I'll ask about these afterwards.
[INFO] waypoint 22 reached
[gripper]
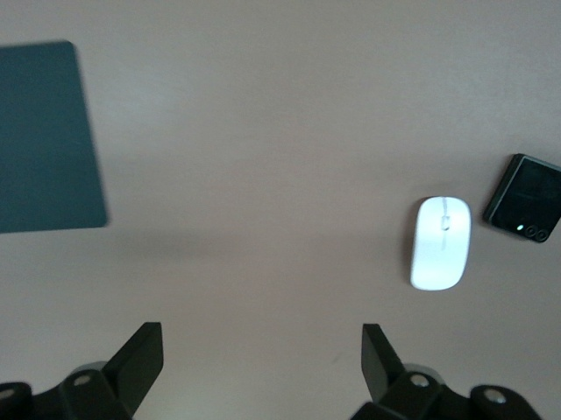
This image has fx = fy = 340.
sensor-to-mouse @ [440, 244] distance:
37.4 centimetres
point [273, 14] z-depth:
34.7 centimetres
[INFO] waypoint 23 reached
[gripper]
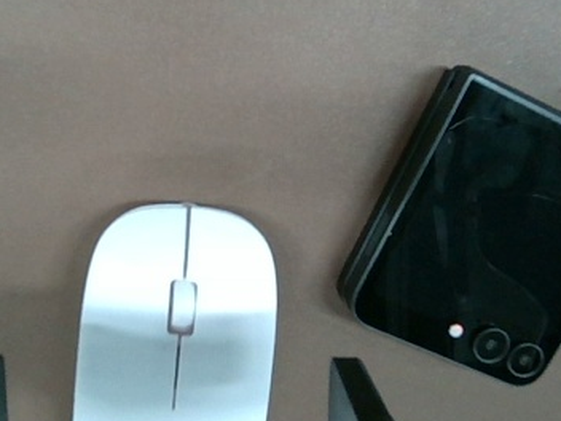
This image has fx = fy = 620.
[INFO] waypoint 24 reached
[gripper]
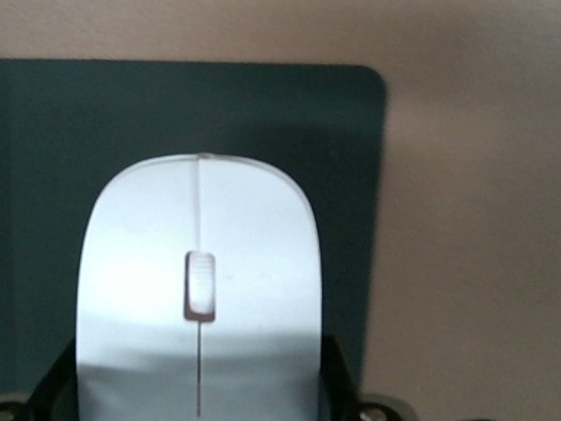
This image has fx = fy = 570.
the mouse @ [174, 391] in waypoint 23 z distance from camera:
17.9 centimetres
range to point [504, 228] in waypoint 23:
19.4 centimetres
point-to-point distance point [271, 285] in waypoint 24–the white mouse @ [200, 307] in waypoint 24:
1.7 centimetres
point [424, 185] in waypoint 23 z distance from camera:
18.6 centimetres
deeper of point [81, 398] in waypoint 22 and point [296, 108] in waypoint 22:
point [296, 108] in waypoint 22
